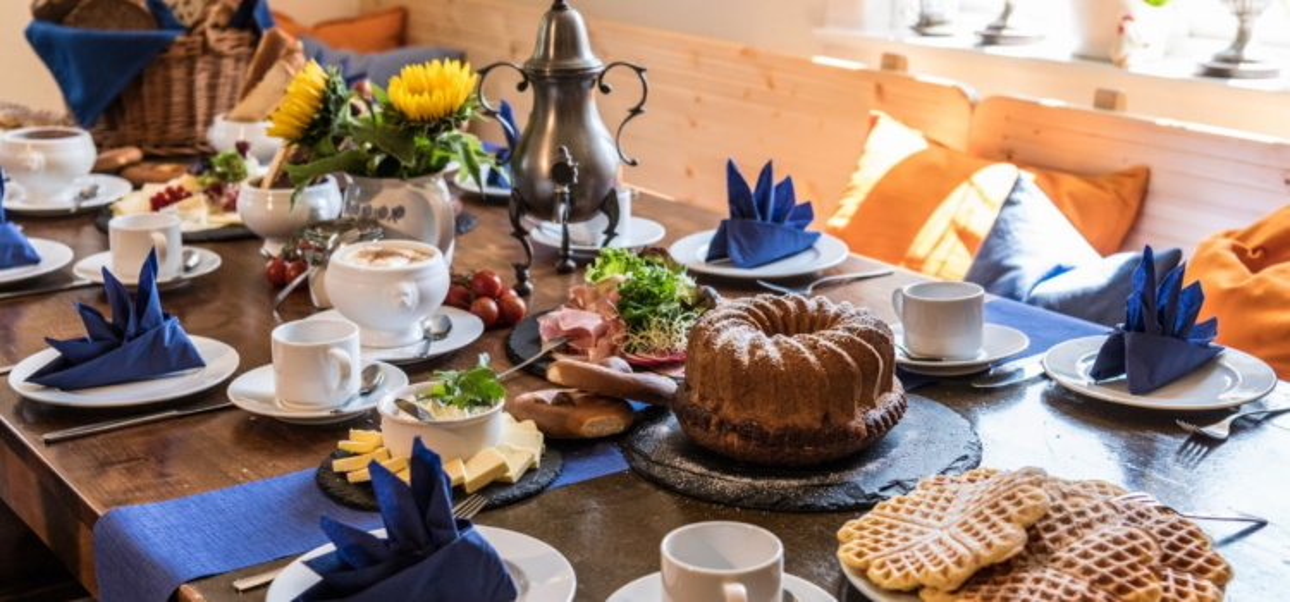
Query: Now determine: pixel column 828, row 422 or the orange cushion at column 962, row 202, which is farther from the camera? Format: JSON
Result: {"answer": "orange cushion at column 962, row 202"}
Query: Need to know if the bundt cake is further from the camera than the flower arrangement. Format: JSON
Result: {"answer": false}
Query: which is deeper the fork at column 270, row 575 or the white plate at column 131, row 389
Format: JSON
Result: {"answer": "white plate"}
